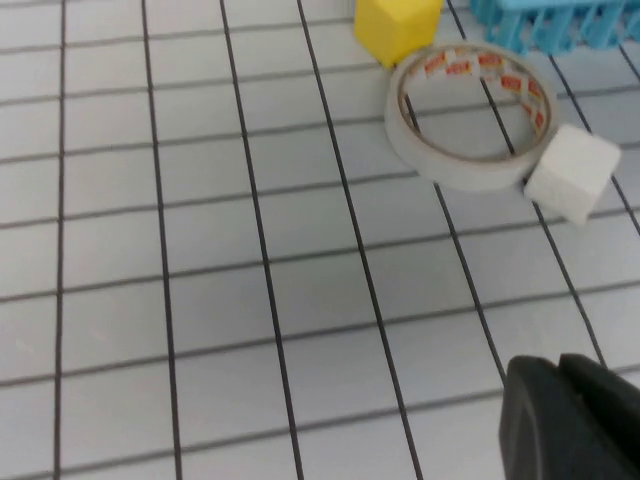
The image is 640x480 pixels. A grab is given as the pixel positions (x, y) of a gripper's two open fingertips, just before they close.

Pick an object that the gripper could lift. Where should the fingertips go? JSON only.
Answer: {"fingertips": [[490, 173], [626, 226]]}

